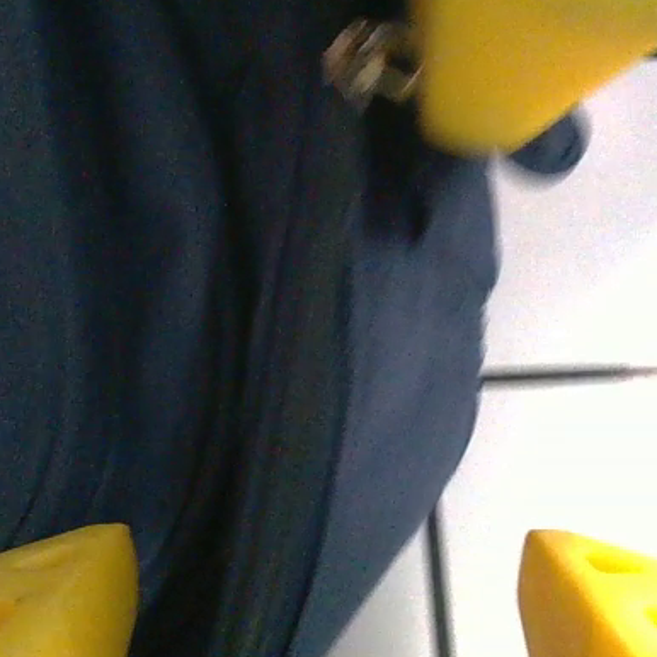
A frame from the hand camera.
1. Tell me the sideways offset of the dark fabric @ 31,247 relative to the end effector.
0.058 m left
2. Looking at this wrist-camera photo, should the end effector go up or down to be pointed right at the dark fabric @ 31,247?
Up
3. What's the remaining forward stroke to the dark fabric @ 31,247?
0.056 m
